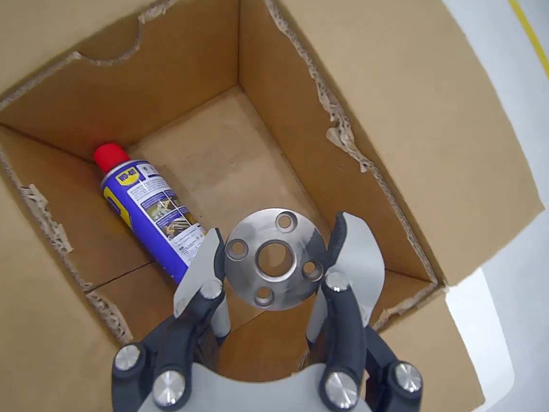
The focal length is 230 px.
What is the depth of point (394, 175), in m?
0.17
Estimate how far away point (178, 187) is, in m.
0.30
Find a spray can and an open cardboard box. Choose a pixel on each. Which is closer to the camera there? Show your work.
Spray can: at (149, 212), depth ≈ 24.1 cm
Open cardboard box: at (302, 83), depth ≈ 18.1 cm
Comparison: 18.1 < 24.1
Closer: open cardboard box
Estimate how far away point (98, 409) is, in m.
0.16
